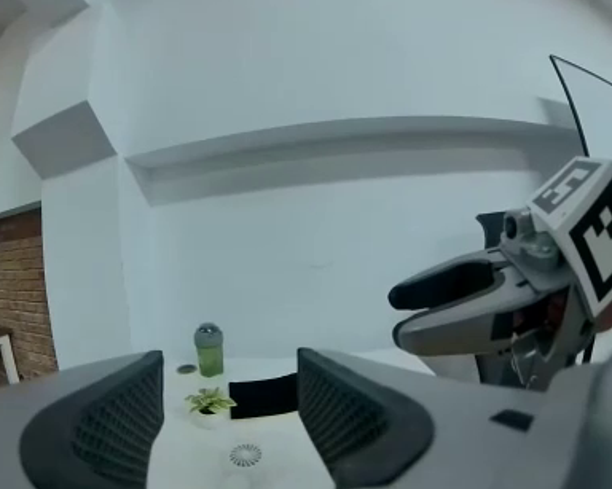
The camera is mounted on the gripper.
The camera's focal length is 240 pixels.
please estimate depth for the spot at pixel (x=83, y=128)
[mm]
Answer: About 471 mm.
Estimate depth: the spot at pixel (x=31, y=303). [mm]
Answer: About 699 mm.
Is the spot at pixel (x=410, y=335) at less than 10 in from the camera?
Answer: Yes.
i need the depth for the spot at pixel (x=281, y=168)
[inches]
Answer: About 31.8 in.
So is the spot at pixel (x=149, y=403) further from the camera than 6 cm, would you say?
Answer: Yes.
